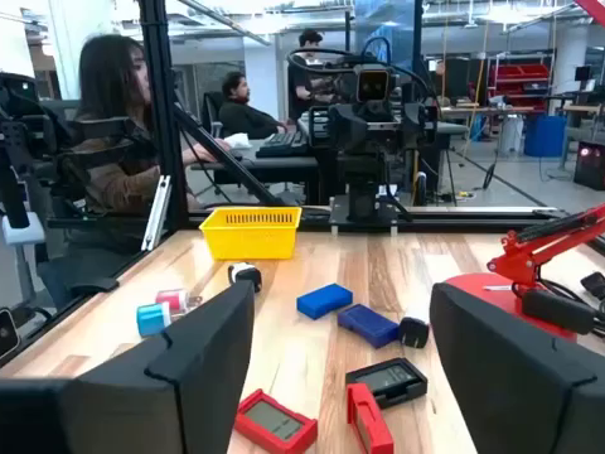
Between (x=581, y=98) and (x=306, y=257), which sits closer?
(x=306, y=257)

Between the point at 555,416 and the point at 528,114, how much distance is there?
5.083 meters

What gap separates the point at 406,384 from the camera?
345mm

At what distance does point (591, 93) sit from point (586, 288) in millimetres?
4576

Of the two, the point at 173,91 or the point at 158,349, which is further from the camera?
the point at 173,91

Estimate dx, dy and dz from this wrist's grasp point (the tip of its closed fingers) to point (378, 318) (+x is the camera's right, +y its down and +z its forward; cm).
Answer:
(7.0, 7.9, 33.0)

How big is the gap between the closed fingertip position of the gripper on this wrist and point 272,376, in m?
0.298

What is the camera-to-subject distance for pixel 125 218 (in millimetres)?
803

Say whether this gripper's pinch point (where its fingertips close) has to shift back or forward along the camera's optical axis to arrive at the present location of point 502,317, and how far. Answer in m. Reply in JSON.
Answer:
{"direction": "back", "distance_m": 0.026}

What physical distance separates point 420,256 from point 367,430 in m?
0.406

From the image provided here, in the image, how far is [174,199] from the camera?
0.784m

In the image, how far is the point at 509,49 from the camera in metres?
3.952

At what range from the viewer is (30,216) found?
2.463 feet

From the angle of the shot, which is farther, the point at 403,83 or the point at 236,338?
the point at 403,83

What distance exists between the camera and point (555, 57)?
4.023 meters

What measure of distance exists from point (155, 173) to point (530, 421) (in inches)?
31.99

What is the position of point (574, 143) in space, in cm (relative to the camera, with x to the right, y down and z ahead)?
(299.0, -92.4, 447.1)

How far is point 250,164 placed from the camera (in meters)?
1.148

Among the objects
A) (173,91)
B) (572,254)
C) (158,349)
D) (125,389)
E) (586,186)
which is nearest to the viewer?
(125,389)

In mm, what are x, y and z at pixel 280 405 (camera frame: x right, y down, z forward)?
(-17, 141, 323)

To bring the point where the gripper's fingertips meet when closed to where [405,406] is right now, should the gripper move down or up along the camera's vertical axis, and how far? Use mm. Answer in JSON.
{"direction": "down", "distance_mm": 129}

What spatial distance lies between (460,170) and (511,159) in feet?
3.918

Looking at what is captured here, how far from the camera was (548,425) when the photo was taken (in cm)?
6.2

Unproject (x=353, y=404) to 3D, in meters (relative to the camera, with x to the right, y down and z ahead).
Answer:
(0.039, 0.134, 0.309)

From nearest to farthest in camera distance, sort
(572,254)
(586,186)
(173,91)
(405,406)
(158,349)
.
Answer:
1. (158,349)
2. (405,406)
3. (572,254)
4. (173,91)
5. (586,186)

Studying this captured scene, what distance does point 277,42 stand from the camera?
4.201 m

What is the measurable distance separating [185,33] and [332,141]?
4.182 metres
